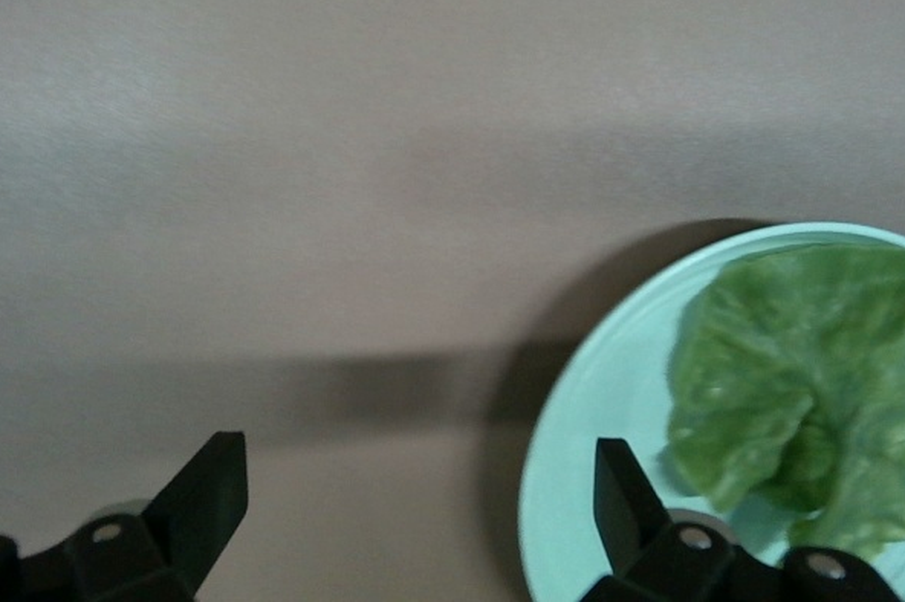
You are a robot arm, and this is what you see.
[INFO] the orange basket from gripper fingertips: No orange basket in view.
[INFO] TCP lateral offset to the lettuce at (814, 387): Right: 0.135 metres.
